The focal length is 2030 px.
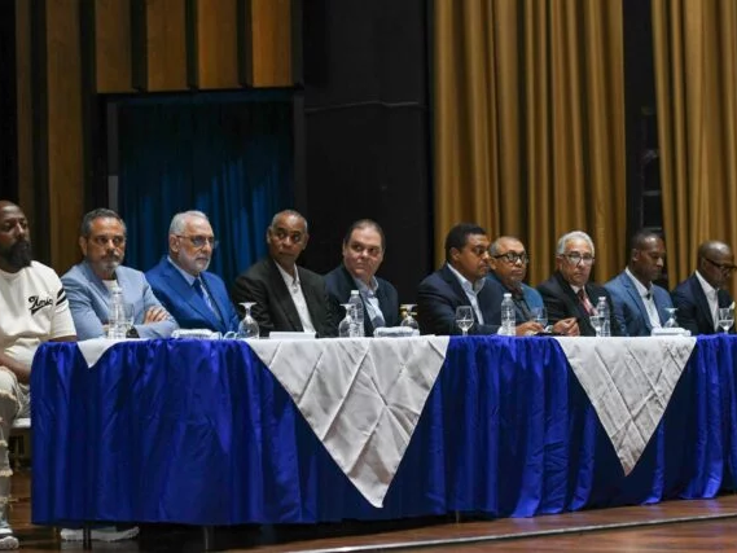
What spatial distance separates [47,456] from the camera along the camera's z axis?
6.37 metres

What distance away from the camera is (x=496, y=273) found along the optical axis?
9.43m

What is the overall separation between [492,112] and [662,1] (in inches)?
46.6

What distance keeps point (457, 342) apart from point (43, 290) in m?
1.44

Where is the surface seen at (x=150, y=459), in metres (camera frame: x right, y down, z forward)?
(-0.67, 0.56, 6.22)

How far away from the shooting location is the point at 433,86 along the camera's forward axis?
37.8ft

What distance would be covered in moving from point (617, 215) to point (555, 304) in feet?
8.49

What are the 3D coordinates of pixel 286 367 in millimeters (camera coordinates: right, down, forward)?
(-257, 286, 6408)

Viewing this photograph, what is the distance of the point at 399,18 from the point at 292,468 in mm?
5270

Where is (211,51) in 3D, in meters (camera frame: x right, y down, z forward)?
(-0.89, -1.28, 11.52)

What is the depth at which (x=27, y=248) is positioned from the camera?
6.85 metres

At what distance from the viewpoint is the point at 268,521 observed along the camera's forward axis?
6345 mm

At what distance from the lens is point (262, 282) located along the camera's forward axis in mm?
8412

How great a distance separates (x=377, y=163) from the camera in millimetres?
11033

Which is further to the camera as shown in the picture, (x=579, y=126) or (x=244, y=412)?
(x=579, y=126)

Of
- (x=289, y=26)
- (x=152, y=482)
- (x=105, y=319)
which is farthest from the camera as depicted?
(x=289, y=26)

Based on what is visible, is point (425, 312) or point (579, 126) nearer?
point (425, 312)

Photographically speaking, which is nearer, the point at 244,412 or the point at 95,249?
the point at 244,412

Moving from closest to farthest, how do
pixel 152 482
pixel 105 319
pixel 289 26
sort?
pixel 152 482
pixel 105 319
pixel 289 26

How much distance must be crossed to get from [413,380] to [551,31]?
5.19 metres

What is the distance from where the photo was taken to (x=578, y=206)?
11601mm

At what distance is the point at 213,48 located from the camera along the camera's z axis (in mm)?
11516

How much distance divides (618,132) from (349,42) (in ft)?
5.56
